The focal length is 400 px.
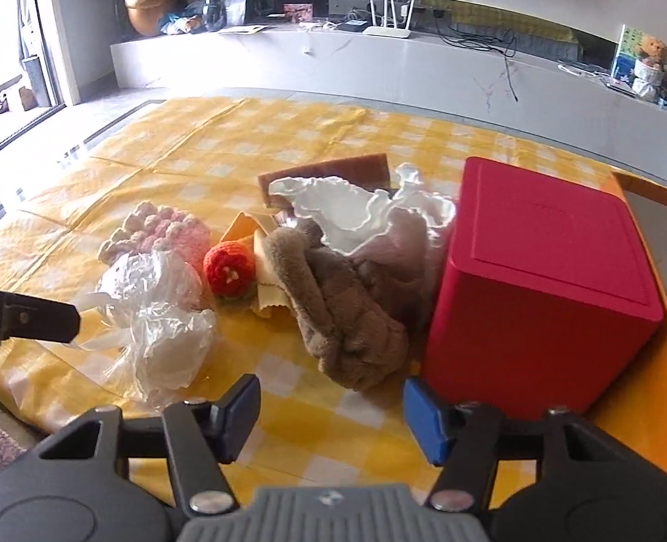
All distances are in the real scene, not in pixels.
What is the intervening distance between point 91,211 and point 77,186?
0.090 m

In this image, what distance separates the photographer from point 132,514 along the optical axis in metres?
0.046

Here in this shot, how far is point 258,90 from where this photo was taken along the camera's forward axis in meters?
1.848

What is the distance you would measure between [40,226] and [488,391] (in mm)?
503

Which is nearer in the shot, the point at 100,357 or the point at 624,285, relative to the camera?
the point at 624,285

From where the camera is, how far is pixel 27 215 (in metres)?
0.430

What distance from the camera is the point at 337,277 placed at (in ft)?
0.799

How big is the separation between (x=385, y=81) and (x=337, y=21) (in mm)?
423

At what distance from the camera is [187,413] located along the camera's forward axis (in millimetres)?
88

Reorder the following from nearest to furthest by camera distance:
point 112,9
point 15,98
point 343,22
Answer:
point 343,22, point 112,9, point 15,98

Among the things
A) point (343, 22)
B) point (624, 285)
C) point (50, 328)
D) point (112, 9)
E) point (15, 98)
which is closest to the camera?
point (50, 328)

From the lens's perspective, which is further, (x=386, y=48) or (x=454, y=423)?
(x=386, y=48)

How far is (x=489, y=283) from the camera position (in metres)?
0.178

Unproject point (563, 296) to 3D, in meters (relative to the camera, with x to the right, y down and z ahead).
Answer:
(0.106, 0.011, 0.168)

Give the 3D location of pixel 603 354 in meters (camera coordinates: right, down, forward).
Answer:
(0.142, 0.043, 0.180)

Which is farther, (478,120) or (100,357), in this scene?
(478,120)

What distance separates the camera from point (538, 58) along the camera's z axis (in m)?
1.467

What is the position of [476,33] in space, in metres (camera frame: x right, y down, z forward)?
(0.658, -1.102, 1.594)

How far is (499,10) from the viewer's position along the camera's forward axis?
58.02 inches

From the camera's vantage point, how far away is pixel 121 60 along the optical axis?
6.508ft

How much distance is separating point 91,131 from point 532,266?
7.017ft

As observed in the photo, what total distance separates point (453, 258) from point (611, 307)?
0.083 metres

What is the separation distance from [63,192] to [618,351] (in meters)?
0.608
